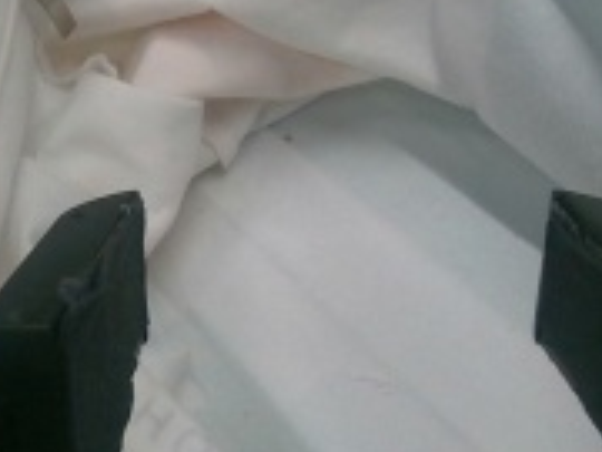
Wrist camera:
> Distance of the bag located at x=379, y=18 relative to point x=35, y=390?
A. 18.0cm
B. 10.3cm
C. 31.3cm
A
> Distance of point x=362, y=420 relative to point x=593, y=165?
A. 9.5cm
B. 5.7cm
A
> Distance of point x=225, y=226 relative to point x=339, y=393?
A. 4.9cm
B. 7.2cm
B
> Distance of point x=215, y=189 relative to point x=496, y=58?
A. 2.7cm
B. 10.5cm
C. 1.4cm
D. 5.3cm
B
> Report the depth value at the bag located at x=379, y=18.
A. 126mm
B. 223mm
B
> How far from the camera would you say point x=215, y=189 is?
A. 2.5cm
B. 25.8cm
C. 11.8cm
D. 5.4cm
B
